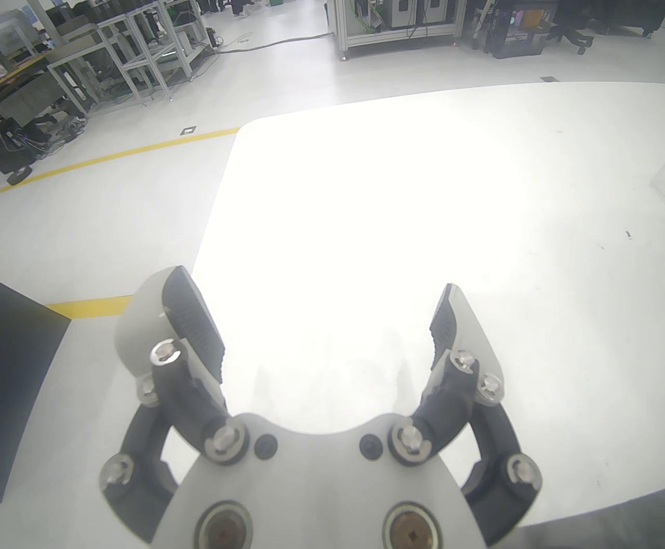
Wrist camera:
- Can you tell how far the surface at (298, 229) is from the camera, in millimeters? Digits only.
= 319
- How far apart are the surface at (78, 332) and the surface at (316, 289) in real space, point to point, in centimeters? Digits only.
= 163.4
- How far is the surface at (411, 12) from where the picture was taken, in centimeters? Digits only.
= 228.8
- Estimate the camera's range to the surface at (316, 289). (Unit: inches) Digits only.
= 10.4
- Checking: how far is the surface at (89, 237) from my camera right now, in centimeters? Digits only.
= 166.4
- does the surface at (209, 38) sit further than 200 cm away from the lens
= Yes.
